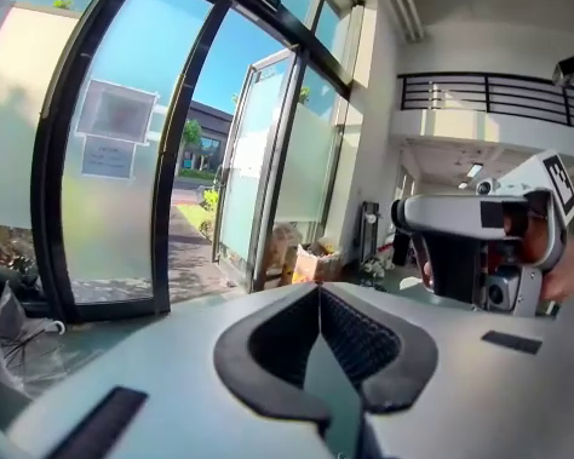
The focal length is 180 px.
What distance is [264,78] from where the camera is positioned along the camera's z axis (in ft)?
4.797

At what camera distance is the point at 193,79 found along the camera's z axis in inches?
35.37

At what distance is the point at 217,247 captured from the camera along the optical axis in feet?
6.907

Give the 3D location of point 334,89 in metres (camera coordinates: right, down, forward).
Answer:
(0.543, -1.727, 1.794)

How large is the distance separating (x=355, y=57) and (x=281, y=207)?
230.3 cm

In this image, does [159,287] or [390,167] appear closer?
[159,287]

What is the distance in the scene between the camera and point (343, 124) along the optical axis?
1.969 meters

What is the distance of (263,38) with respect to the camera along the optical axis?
3.655ft

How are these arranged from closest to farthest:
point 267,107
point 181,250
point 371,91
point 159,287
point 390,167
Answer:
point 159,287 < point 267,107 < point 371,91 < point 181,250 < point 390,167

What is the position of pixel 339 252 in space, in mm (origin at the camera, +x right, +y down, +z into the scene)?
(567, 262, 1960)

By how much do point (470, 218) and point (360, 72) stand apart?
2.721 meters

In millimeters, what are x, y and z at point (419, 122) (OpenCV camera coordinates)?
(2111, -1680, 2142)

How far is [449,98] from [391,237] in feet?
10.205

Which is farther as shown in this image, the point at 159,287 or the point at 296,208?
the point at 296,208

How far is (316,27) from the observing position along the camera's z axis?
113.1 cm

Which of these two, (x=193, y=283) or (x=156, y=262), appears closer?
(x=156, y=262)

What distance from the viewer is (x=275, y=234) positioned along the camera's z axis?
1.935 m

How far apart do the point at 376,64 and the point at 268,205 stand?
7.920ft

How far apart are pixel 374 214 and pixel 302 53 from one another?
2139mm

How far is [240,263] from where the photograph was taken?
1.830 meters

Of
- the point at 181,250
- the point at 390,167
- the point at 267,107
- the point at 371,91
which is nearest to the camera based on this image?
the point at 267,107

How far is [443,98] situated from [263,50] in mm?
2940

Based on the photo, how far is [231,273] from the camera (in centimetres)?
194.2
